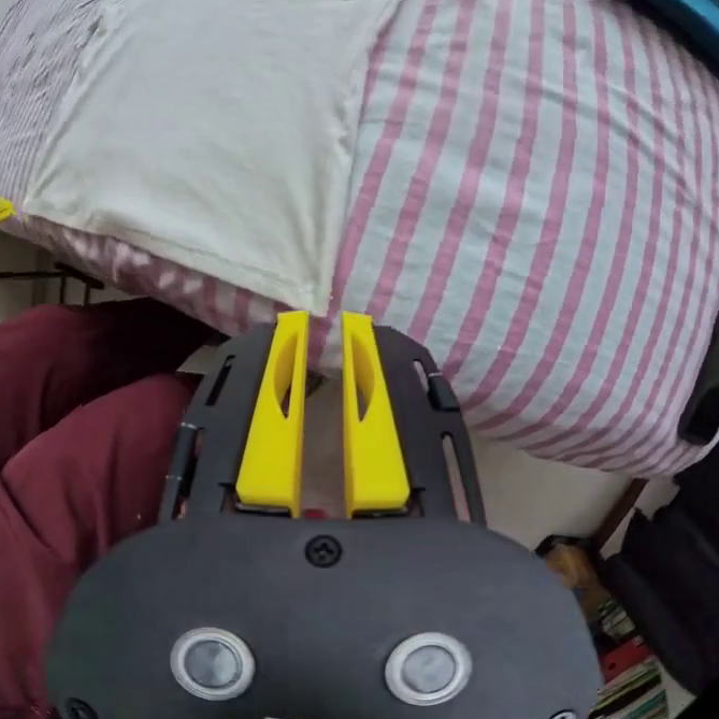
Now determine: the surface at (259, 295) or the surface at (246, 576), which is farther from the camera? Reply in plain English.
I'd go with the surface at (259, 295).
Is the surface at (172, 149) nearer the camera than the surface at (92, 243), or is it the reverse? Reply in plain English.
Should be the surface at (172, 149).
Depth to the surface at (531, 234), please. Reply in plain English.
Maybe 20.8 cm.
Let me know the depth of the surface at (359, 125). Reply in plain English.
I'd estimate 20.5 cm.
